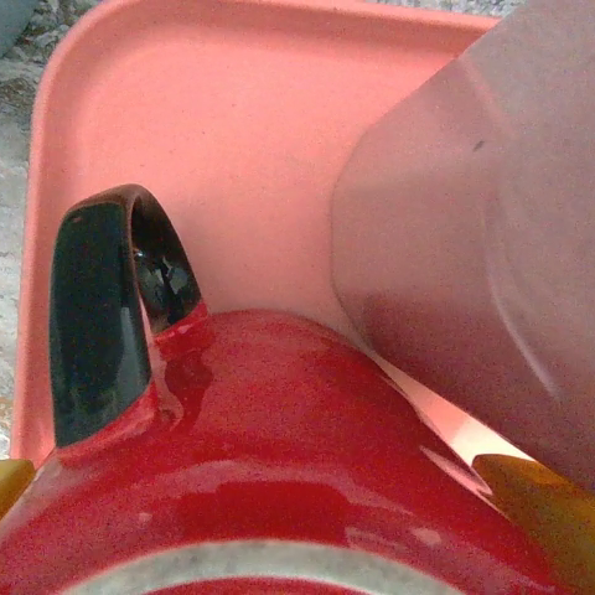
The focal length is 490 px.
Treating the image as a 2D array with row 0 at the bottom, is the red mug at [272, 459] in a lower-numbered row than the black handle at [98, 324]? Yes
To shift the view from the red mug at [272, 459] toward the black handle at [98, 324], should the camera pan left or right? Left
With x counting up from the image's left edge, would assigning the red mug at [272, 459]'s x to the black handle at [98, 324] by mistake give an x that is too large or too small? Too large
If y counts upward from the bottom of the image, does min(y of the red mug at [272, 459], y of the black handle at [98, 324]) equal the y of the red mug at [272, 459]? Yes
